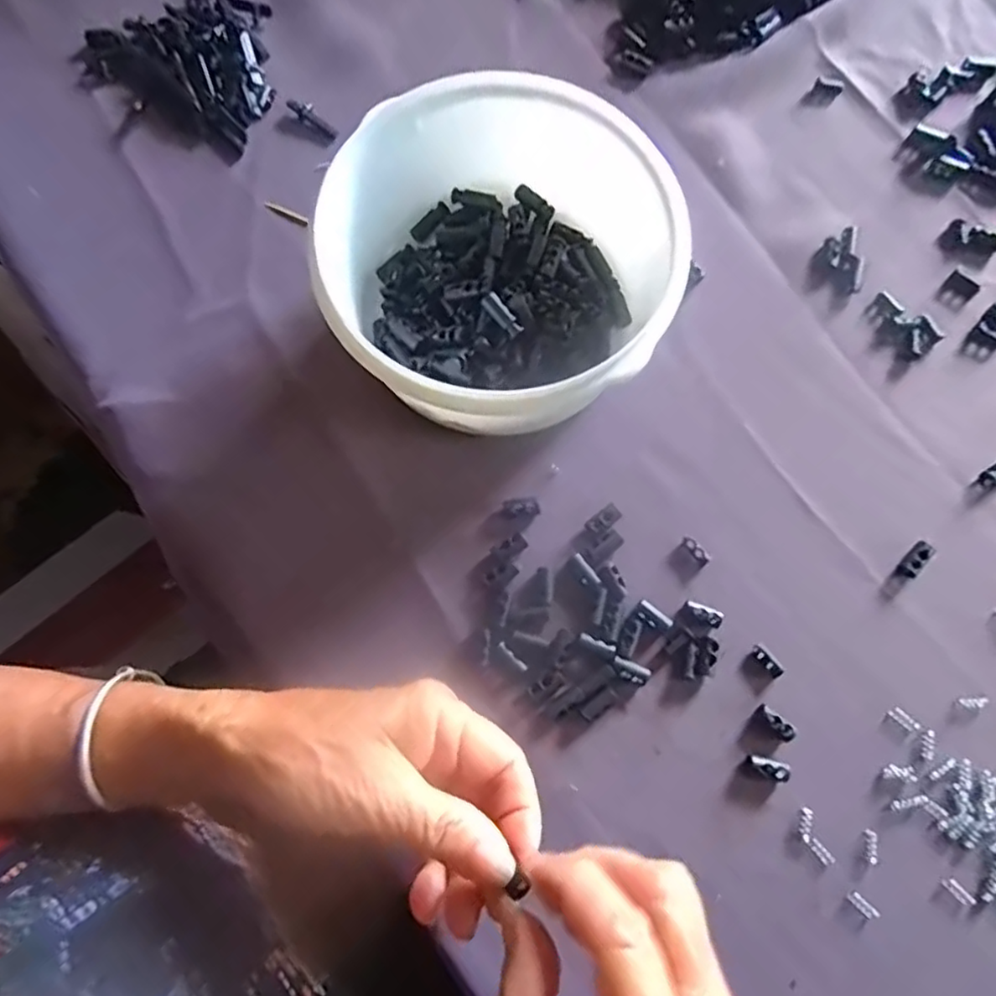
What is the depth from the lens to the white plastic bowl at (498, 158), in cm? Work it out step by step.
Opposite edges: (307, 259), (691, 257)
Real size across the view ~ 18.7 cm
Size in pixels = sqrt((691 - 307)**2 + (259 - 257)**2) = 384 px
Focal length ~ 630 px
Distance from the camera = focal length * real size / size in pixels = 630 * 18.7 / 384 = 30.7 cm
